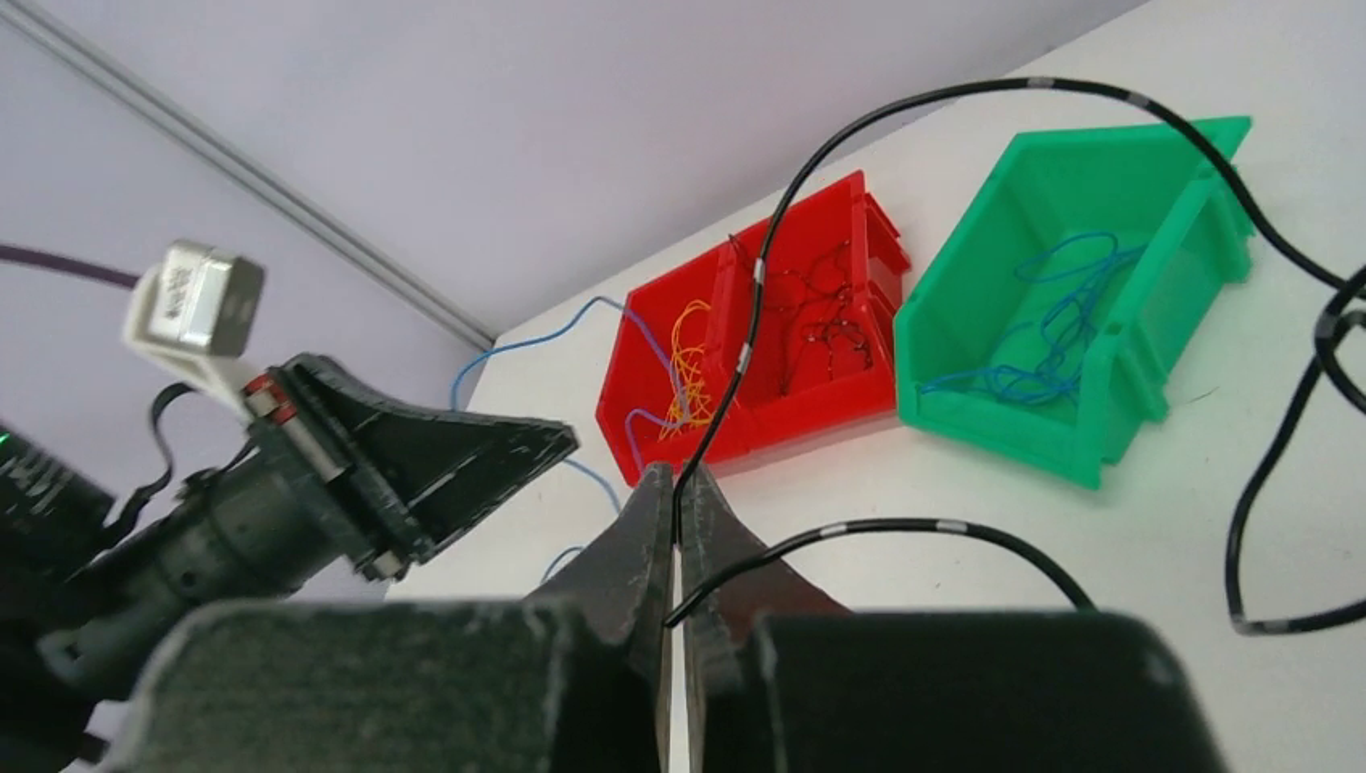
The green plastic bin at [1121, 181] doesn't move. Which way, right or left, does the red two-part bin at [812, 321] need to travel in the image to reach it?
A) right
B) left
A
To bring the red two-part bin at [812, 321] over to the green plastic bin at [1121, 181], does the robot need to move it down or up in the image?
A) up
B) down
A
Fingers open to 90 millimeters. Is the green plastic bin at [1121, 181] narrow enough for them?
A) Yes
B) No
B
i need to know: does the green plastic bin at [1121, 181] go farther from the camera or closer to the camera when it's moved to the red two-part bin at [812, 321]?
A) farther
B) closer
A
